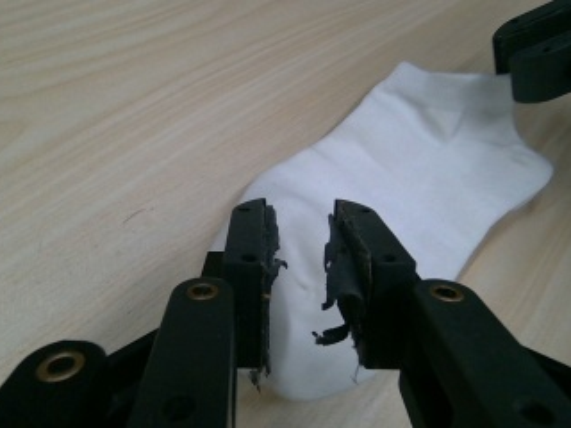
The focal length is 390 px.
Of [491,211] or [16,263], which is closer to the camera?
[16,263]

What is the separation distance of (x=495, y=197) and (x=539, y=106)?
0.353 ft

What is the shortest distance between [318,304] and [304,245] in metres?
0.025

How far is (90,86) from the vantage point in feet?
0.542

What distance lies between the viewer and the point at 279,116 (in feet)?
0.613

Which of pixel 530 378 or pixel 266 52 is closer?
pixel 530 378

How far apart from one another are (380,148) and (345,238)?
10.8 cm

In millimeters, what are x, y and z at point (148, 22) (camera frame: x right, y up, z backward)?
(-71, 99, -197)

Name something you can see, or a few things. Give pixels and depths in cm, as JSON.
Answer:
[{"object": "sock", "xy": [425, 161], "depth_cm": 19.9}]

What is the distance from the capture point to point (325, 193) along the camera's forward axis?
6.57 inches

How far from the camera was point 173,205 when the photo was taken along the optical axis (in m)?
0.148

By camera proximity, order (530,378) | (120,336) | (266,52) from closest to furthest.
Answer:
(530,378) → (120,336) → (266,52)

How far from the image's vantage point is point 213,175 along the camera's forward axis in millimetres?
159

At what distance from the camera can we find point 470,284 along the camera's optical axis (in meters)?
0.168

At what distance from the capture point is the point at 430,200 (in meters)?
0.185

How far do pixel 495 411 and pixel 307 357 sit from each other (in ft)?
0.242

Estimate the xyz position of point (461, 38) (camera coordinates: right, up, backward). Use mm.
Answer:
(122, 122, -273)

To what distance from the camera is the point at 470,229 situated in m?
0.180
